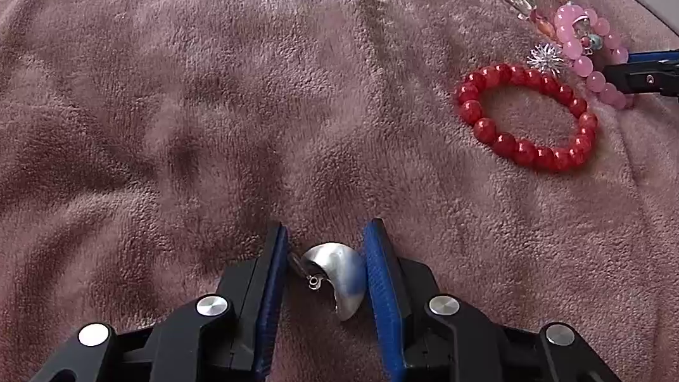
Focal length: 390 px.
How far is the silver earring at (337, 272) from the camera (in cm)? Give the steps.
Physical size ≈ 2.2 cm
Opposite edges: (314, 246), (363, 302)
Size in the image = √((363 - 314)² + (302 - 246)²) = 74 px
Distance = focal length · physical size / size in the image = 390 · 2.2 / 74 = 11.6 cm
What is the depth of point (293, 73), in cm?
15.5
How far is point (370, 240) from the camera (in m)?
0.110
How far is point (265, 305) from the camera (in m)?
0.084
